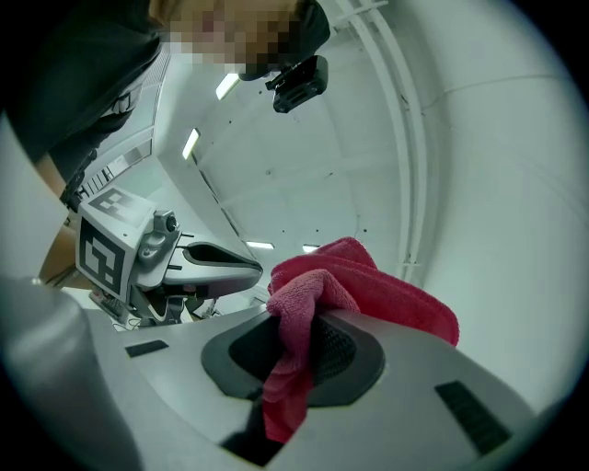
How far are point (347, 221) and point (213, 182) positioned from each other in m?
3.95

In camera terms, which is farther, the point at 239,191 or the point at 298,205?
the point at 239,191

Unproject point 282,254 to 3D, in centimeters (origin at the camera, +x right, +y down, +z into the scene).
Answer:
(-40.8, 60.4, 445.0)

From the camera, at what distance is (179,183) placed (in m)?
3.30

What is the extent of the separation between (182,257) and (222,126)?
11.935ft

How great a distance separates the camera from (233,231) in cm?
492.4

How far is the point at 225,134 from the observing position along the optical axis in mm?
2506

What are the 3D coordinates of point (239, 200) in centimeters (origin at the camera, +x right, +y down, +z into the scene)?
(-152.2, -98.8, 364.9)

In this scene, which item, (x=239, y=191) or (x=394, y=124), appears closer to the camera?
(x=394, y=124)

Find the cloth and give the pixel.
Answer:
(313,304)

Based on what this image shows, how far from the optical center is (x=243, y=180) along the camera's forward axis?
3132 mm

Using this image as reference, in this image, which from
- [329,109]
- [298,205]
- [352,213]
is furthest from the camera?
[298,205]

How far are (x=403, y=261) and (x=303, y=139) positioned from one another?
236.4 centimetres

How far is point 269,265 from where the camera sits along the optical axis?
5283 mm

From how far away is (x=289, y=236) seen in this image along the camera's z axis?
12.065ft

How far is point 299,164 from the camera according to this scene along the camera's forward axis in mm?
2199

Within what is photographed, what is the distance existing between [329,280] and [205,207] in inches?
196.71

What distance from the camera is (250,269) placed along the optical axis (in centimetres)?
16.1
